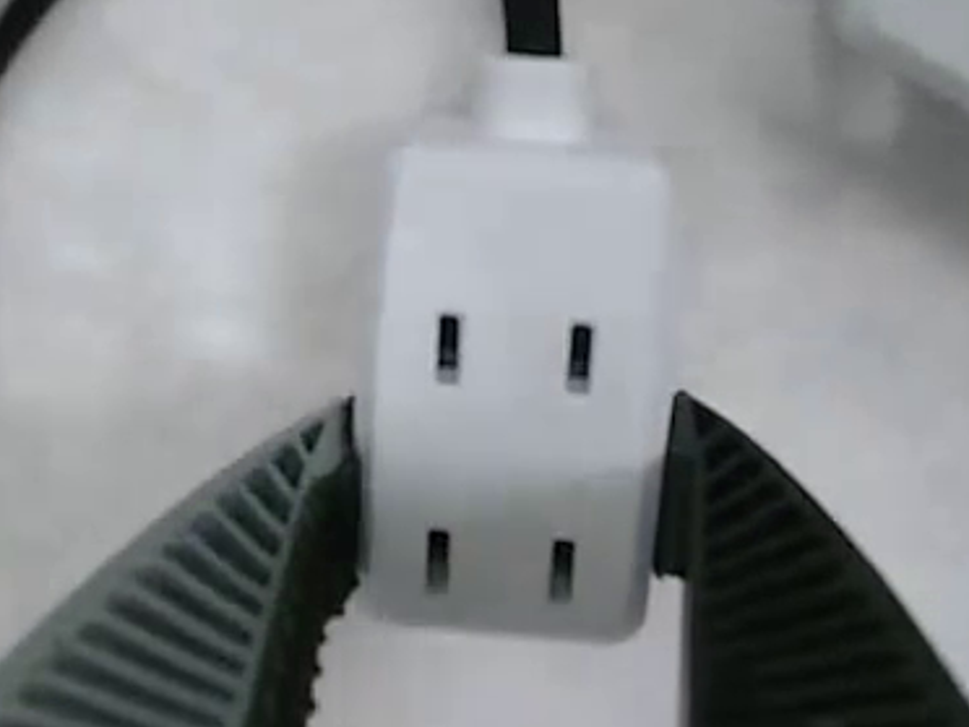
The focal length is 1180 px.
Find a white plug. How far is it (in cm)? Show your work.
Pixel: (514, 418)
Edges: (491, 627), (554, 60)
Size in the image = sqrt((554 - 491)^2 + (627 - 60)^2) = 570 px
Physical size: about 5.2 cm
Depth = focal length * physical size / size in the image = 1180 * 5.2 / 570 = 10.8 cm
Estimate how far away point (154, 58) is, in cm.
10.6
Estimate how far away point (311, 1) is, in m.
0.104
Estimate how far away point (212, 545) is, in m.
0.100
